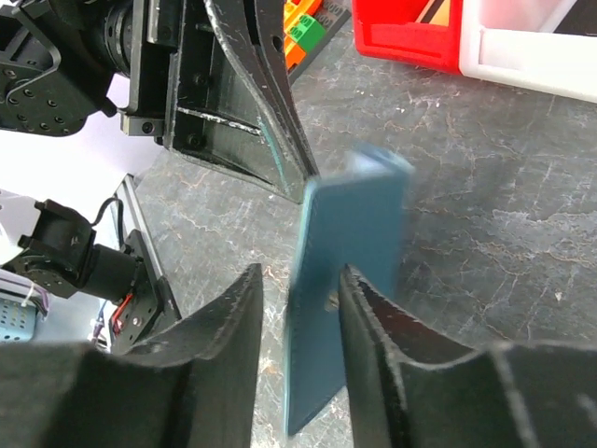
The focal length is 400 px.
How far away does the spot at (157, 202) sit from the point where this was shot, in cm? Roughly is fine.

61 cm

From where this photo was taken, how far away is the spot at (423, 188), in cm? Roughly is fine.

28 cm

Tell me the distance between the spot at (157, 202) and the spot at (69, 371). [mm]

615 mm

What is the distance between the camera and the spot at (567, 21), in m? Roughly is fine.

0.25 m

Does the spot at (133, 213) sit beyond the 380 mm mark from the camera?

yes

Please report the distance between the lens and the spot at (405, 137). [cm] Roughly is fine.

31 cm

